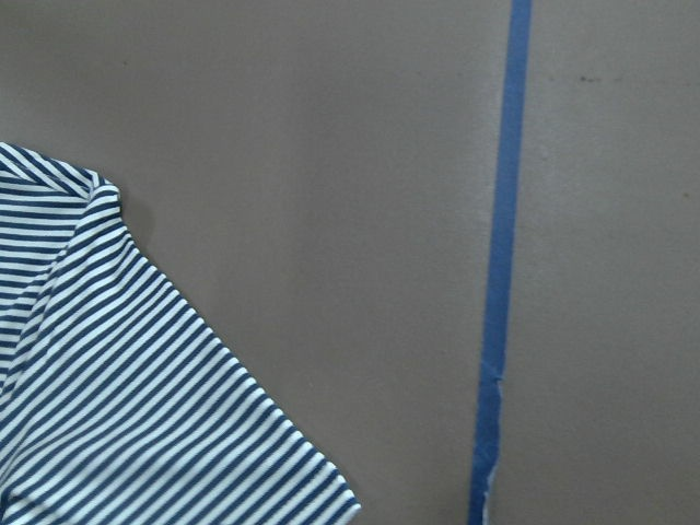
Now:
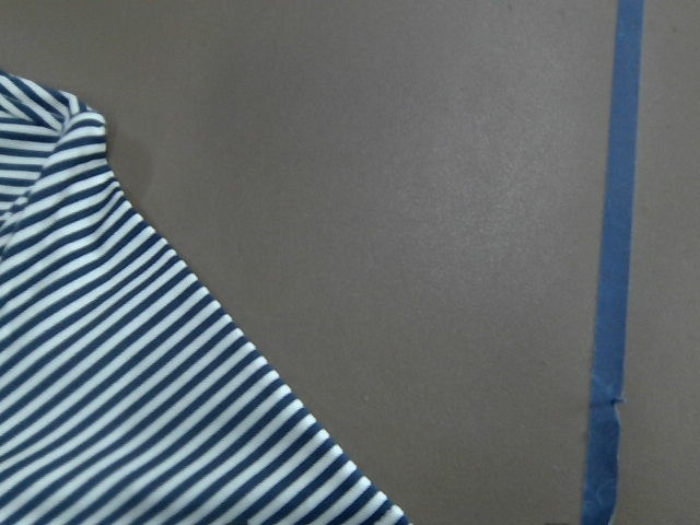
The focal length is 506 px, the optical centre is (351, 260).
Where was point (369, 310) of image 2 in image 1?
[313, 318]
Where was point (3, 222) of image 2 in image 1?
[51, 269]
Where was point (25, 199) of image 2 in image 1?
[65, 251]
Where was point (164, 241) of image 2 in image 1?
[163, 275]
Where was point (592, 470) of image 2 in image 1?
[479, 432]
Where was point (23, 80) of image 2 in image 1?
[61, 163]
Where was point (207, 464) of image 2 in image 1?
[196, 436]
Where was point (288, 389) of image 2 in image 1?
[253, 380]
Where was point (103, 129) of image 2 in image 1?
[116, 197]
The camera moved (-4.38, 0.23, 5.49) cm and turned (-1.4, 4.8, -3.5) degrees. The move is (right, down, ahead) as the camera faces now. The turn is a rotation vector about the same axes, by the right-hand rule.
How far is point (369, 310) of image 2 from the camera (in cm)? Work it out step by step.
In image 1: (313, 318)
Lens distortion: small
With the camera's turn undone = (313, 318) rotated by (1.4, -4.8, 3.5) degrees = (267, 302)
Parallax in x = 267 - 369 = -102 px
Pixels from centre = 267 - 351 = -84 px
Depth = (focal length * move right - pixels from centre * move ahead) / parallax = (506 * (-4.38) - (-84) * 5.49) / (-102) = (-2216.28 - (-461.16)) / (-102) = -1755.12 / (-102) = 17.2 cm
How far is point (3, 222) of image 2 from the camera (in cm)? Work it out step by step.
In image 1: (51, 269)
Lens distortion: small
With the camera's turn undone = (51, 269) rotated by (1.4, -4.8, 3.5) degrees = (-9, 236)
Parallax in y = 236 - 222 = 14 px
Pixels from centre = 236 - 260 = -24 px
Depth = (focal length * move down - pixels from centre * move ahead) / parallax = (506 * 0.23 - (-24) * 5.49) / 14 = (116.38 - (-131.76)) / 14 = 248.14 / 14 = 17.7 cm
